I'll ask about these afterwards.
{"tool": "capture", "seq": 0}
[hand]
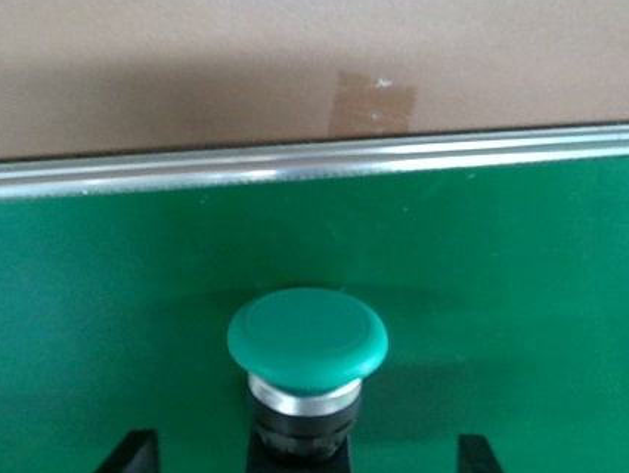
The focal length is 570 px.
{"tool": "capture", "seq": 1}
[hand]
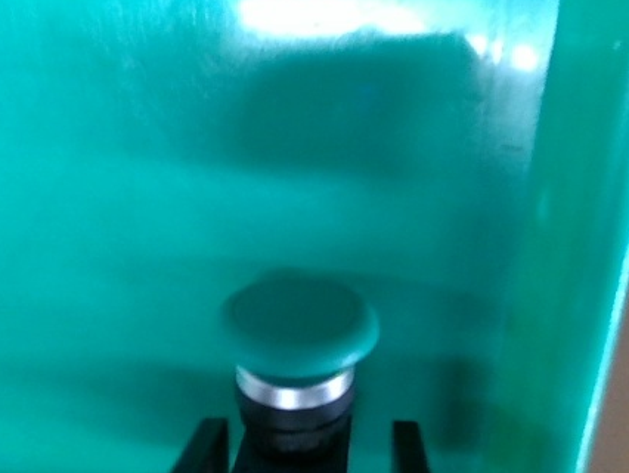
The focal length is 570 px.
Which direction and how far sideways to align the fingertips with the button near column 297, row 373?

0.2 centimeters left.

